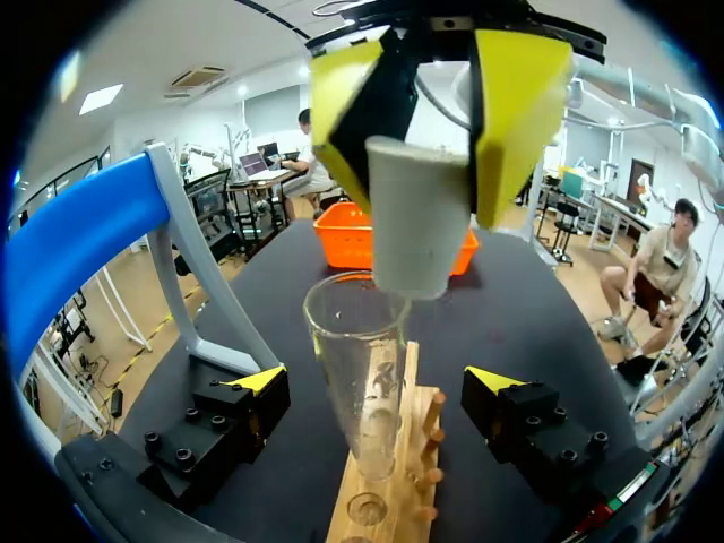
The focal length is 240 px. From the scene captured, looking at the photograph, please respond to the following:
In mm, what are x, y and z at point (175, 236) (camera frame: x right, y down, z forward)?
(-165, -38, 148)

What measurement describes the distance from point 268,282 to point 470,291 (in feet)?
1.19

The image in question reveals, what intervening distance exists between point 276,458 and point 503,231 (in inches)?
110.92

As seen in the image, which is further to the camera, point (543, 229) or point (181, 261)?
point (543, 229)

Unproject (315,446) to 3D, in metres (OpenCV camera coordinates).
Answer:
(-0.057, 0.158, 0.189)

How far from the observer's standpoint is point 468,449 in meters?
0.18

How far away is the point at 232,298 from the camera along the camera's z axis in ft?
0.65

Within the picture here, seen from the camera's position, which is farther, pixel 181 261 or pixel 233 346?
pixel 181 261

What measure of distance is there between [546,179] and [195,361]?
164.46 inches

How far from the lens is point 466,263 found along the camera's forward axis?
0.41 meters

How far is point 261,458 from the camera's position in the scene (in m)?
0.17

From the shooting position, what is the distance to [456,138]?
3851 millimetres

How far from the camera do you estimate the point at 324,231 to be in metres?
0.40

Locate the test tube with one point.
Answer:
(360, 338)

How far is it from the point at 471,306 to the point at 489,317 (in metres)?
0.04

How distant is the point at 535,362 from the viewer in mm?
257

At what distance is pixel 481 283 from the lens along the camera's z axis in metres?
0.41

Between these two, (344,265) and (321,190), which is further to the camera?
(321,190)
